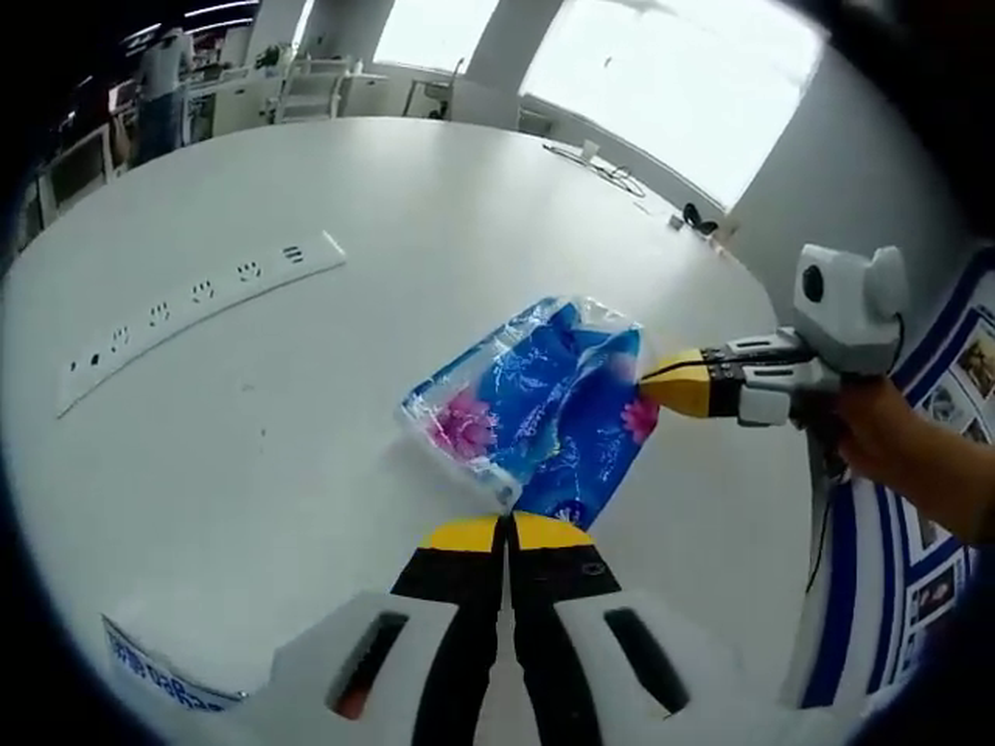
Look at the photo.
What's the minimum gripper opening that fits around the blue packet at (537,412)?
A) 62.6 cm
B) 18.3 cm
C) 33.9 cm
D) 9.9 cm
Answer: D) 9.9 cm
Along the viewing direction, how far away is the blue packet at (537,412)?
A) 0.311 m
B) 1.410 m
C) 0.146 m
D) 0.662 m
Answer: C) 0.146 m
